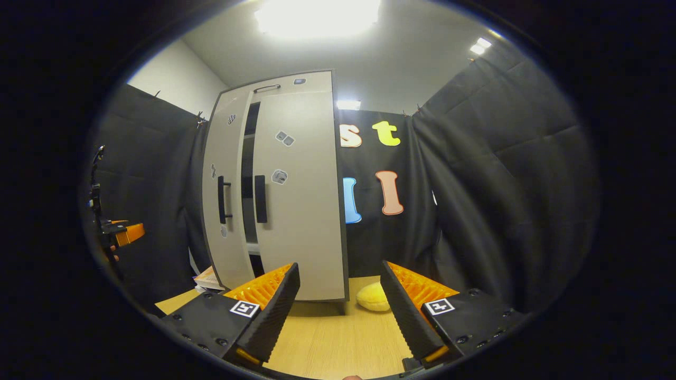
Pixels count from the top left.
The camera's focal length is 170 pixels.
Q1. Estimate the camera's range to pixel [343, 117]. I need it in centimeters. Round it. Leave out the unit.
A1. 119

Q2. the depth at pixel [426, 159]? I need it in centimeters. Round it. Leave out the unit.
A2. 110

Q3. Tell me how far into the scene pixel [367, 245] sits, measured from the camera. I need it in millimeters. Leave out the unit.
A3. 979

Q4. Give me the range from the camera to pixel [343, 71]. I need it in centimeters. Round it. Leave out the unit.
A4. 173

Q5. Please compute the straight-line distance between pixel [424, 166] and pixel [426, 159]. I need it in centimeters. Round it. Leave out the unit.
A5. 6

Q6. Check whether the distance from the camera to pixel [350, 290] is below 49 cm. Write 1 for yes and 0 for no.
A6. 0

